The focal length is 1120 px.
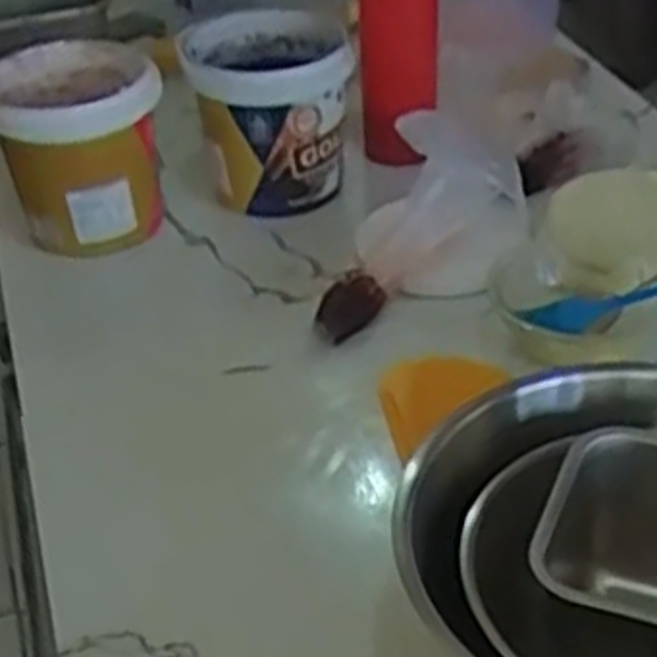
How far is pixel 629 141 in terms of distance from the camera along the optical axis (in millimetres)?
878

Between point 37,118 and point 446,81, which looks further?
point 446,81

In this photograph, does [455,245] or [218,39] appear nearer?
[455,245]

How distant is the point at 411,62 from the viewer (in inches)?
36.43

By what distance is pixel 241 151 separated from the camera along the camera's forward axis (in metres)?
0.883

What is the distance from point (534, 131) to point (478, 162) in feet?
0.533

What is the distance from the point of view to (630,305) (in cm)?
73.8

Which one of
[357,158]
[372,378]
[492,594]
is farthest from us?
[357,158]

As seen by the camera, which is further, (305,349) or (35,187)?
(35,187)

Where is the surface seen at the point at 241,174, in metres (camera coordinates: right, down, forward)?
(-0.067, -0.118, 0.893)

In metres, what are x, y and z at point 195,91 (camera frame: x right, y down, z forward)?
(-0.100, -0.177, 0.871)

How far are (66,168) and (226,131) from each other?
124 millimetres

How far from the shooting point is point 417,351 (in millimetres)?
773

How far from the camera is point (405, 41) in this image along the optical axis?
911 mm

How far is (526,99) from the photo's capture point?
0.943 metres

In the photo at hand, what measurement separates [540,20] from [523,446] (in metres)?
0.614

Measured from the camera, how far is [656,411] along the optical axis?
0.549 m

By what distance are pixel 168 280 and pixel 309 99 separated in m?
0.174

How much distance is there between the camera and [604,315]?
0.737 meters

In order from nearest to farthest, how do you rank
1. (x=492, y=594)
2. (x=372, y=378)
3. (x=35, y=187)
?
(x=492, y=594) < (x=372, y=378) < (x=35, y=187)

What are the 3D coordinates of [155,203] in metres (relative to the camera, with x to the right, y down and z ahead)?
(-0.134, -0.096, 0.888)

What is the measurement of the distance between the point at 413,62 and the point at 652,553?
0.497 m

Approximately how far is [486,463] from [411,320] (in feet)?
0.768
